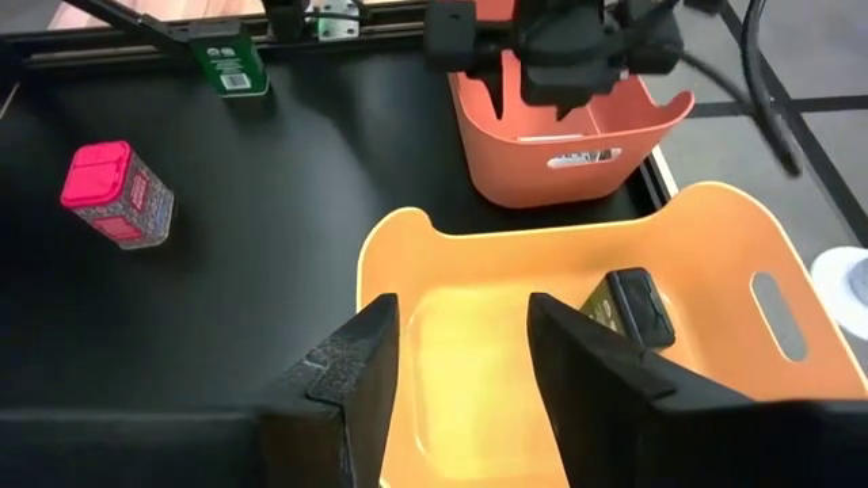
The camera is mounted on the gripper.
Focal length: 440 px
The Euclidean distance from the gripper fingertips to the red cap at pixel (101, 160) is 41.3 cm.
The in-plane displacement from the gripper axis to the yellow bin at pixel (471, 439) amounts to 2.0 cm right and 20.2 cm down.
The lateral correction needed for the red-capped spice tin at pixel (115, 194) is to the left.
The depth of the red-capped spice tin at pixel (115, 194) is 36.8 cm.
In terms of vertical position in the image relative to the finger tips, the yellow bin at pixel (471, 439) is further down.
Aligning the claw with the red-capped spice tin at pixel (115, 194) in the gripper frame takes 27.6 cm left and 3.8 cm down.
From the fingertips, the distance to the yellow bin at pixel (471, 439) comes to 26.0 cm.
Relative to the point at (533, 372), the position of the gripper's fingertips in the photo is higher.
